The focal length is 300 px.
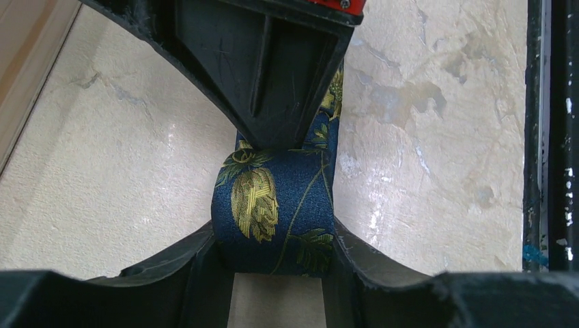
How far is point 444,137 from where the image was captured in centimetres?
17.3

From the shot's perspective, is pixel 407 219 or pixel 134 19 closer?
pixel 134 19

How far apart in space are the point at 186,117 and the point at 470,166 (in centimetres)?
16.5

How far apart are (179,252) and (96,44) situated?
0.150m

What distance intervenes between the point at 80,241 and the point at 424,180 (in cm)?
18.4

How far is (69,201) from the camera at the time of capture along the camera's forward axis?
0.489 ft

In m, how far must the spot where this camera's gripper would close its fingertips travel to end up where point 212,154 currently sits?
0.049

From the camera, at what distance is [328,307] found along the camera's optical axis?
112 mm

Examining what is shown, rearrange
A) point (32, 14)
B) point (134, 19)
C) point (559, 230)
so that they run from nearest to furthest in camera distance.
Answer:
point (134, 19) → point (32, 14) → point (559, 230)

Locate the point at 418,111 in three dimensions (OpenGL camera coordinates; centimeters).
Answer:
(7.5, 3.2, -17.6)

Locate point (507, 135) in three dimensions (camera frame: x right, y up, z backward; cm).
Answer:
(13.0, 1.8, -17.7)

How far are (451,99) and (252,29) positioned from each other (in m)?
0.141

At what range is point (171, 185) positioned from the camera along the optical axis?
0.155 meters

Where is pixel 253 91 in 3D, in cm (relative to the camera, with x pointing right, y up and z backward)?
(-1.4, 2.6, -10.6)

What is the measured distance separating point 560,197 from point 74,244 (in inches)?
10.46

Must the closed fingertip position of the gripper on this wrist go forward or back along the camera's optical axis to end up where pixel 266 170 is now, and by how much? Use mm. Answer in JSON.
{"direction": "back", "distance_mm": 36}

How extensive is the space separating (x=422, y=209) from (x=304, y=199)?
89 millimetres

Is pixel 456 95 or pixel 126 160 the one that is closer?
pixel 126 160

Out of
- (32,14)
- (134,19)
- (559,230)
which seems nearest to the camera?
(134,19)

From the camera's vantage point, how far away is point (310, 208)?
10.6 centimetres

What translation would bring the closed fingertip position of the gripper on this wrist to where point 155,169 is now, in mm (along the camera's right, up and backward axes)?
(-66, 22, -8)

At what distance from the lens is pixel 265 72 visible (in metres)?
0.100

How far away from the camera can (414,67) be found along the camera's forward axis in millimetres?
183

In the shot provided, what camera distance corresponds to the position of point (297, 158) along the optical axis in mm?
116

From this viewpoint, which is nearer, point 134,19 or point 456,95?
point 134,19

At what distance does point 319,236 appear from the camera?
0.106 metres

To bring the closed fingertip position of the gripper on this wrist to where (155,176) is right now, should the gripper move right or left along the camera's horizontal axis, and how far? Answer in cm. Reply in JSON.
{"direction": "left", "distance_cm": 6.6}
